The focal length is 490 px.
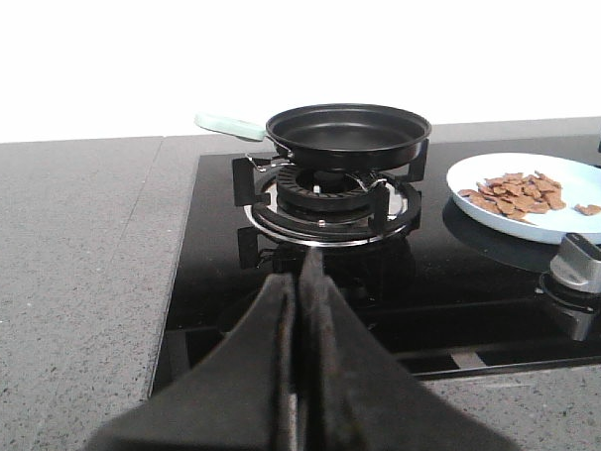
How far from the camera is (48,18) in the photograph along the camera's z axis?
0.641m

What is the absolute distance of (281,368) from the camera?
3.03 inches

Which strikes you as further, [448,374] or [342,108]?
[342,108]

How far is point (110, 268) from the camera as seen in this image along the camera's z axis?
42.9 cm

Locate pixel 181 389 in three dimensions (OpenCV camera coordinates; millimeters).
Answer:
(-16, 21, 66)

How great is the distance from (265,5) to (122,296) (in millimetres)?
460

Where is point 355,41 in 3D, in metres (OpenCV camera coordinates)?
(0.081, -0.270, 0.701)

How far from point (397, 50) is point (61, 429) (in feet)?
2.085

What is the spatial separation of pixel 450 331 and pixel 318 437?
0.297 meters

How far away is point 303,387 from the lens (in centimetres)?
9.2

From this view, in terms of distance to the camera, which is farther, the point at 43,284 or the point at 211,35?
the point at 211,35

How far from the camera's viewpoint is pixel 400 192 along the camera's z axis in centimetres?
52.5

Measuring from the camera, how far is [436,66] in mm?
734

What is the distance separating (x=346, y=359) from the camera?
7.6 cm

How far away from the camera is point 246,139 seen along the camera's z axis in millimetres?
426

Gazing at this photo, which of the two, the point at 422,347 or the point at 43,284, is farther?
the point at 43,284

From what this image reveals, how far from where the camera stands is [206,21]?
0.665 m

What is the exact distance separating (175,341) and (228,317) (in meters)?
0.041

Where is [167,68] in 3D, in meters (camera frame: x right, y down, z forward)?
(-0.192, -0.225, 0.692)

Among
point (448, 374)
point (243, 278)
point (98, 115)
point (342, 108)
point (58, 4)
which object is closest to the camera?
point (448, 374)

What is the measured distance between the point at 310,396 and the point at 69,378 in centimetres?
28.9

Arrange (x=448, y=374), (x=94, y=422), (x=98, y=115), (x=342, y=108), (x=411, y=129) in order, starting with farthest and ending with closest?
1. (x=98, y=115)
2. (x=342, y=108)
3. (x=411, y=129)
4. (x=448, y=374)
5. (x=94, y=422)

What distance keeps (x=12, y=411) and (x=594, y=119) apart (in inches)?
33.63
